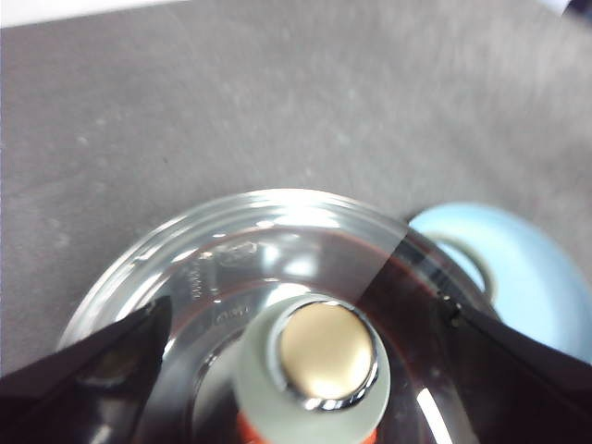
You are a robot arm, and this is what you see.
Weighing the spot at pixel (300, 286) against the spot at pixel (127, 107) for camera distance, the nearer is the spot at pixel (300, 286).
Of the spot at pixel (475, 375) and the spot at pixel (172, 372), the one nearer the lens is the spot at pixel (475, 375).
From the viewpoint of this photo, the spot at pixel (401, 194) is 49 centimeters away.
The spot at pixel (300, 286) and the spot at pixel (475, 375) sit about 20 centimeters from each other.
